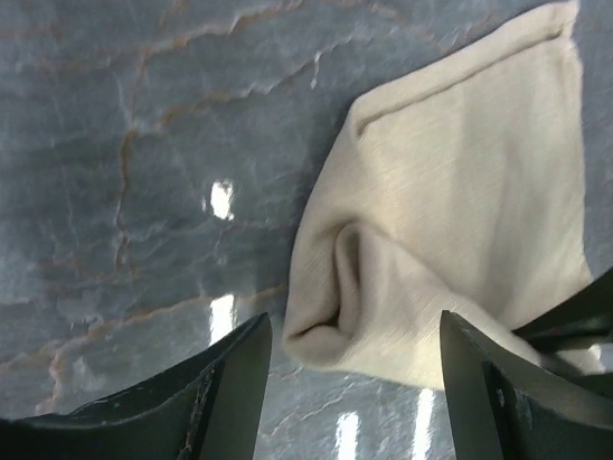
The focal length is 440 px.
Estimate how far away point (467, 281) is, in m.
0.24
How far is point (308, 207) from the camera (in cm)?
17.7
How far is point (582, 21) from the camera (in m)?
0.25
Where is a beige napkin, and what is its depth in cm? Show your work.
Position in the image: (446, 206)
Endpoints: (426, 67), (440, 388)
Span in the image = sqrt((440 - 426)^2 + (388 - 67)^2) = 321 px
True span: about 14.8 cm
Depth = focal length * true span / span in the image = 440 * 14.8 / 321 = 20.3 cm
